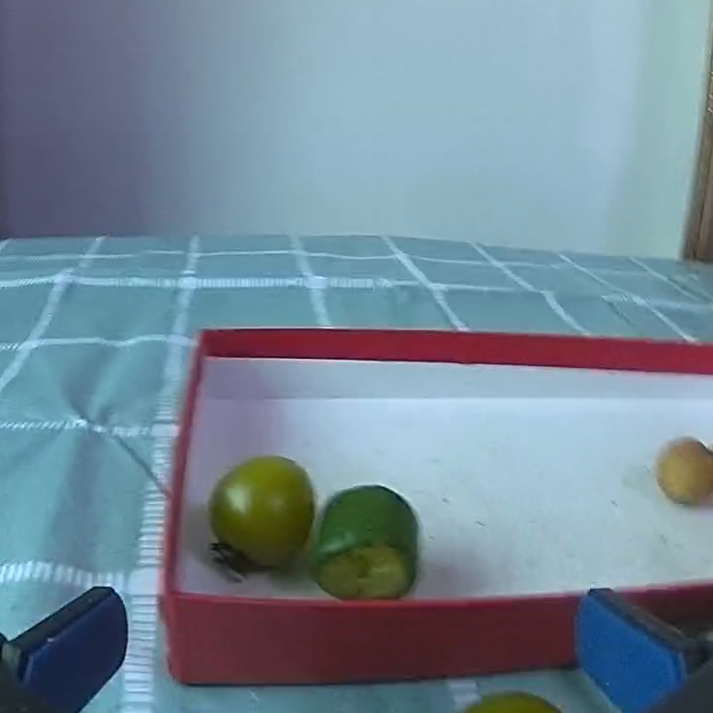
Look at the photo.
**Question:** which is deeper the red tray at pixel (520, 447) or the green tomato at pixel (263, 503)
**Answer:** red tray

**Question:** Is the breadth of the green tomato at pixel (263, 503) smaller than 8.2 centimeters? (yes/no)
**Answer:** Yes.

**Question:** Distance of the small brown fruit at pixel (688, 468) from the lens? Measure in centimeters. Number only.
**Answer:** 27.9

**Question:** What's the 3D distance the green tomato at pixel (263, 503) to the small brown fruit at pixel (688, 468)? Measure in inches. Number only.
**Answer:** 7.0

